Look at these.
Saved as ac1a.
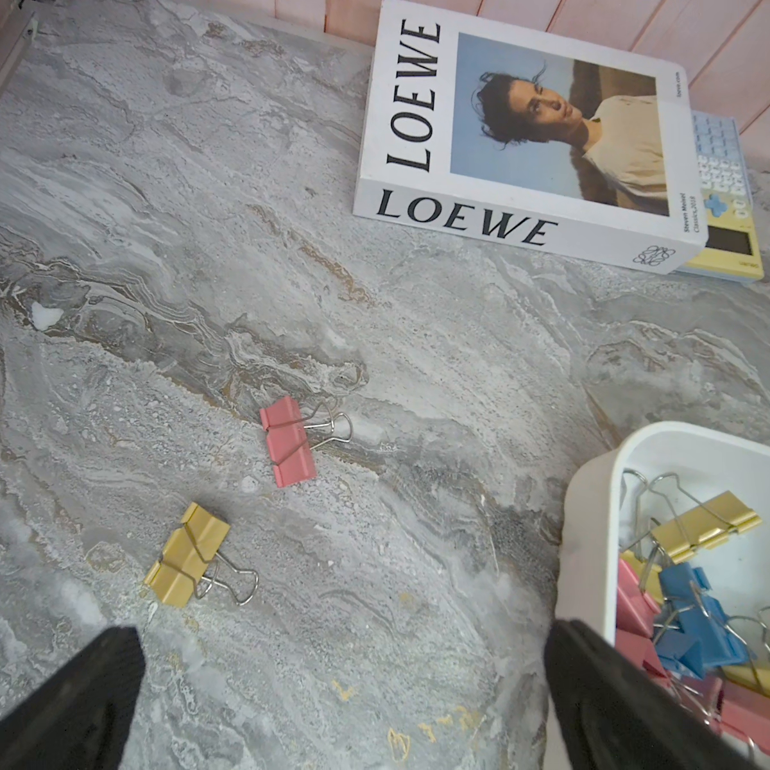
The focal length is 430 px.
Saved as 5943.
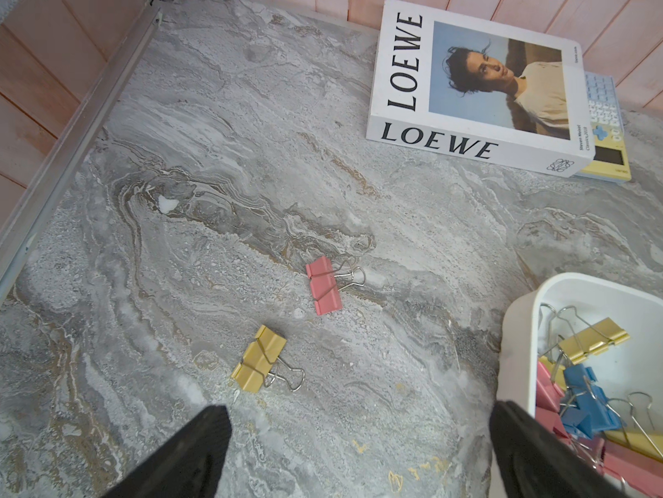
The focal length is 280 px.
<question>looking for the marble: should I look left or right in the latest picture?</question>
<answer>left</answer>
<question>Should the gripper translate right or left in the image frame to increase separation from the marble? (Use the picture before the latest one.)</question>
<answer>right</answer>
